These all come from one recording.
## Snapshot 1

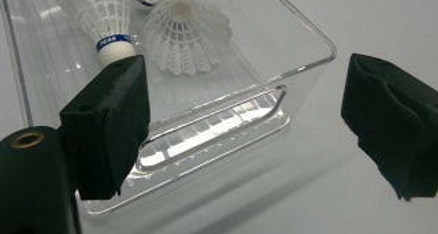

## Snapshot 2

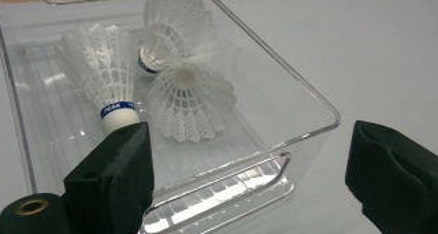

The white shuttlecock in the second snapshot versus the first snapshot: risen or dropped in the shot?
Dropped.
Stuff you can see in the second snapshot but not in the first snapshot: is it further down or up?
Up.
